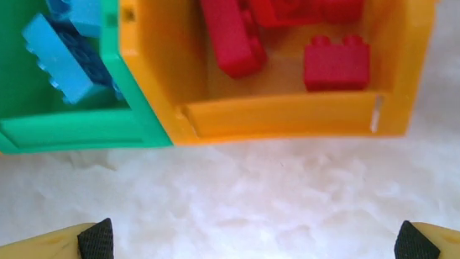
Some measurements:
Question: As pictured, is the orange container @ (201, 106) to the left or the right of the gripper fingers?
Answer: Left

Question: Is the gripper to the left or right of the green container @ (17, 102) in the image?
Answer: Right

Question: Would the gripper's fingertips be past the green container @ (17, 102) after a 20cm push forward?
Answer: Yes

